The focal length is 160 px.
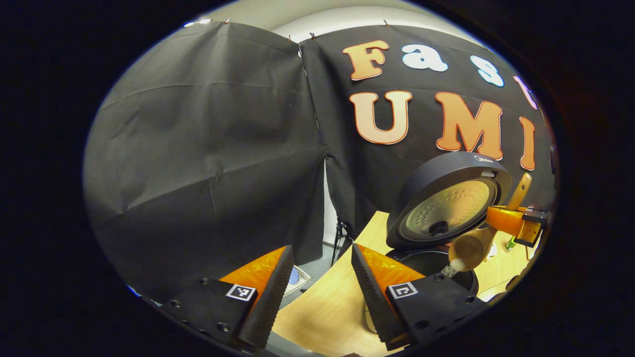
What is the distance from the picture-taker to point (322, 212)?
1131 millimetres

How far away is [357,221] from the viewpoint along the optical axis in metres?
1.083

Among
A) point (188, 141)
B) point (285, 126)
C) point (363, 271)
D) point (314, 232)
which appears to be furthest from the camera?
point (314, 232)

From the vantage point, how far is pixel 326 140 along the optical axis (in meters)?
0.957

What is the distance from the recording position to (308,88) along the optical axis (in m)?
0.847

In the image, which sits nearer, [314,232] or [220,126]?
[220,126]

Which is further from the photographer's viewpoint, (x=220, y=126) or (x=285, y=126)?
(x=285, y=126)

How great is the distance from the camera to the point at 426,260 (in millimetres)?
243

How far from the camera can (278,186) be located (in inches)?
27.18

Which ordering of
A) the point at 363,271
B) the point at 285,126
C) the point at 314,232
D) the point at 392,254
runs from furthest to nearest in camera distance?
the point at 314,232 → the point at 285,126 → the point at 392,254 → the point at 363,271

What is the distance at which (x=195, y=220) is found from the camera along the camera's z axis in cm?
38.4

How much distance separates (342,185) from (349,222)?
33.3 cm

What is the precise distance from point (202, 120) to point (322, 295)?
69.4 centimetres

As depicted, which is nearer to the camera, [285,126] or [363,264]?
[363,264]

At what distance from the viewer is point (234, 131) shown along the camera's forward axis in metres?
0.495

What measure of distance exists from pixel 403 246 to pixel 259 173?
557 millimetres

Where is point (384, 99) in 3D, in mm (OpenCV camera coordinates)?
(324, -449, 634)

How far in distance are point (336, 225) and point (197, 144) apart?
1092 mm

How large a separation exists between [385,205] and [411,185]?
733 millimetres

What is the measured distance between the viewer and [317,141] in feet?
3.085

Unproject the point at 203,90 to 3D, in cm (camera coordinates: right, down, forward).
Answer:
(-39.9, -35.2, 35.6)

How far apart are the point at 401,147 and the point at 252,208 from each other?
28.68 inches

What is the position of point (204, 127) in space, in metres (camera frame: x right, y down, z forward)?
(-0.374, -0.197, 0.393)
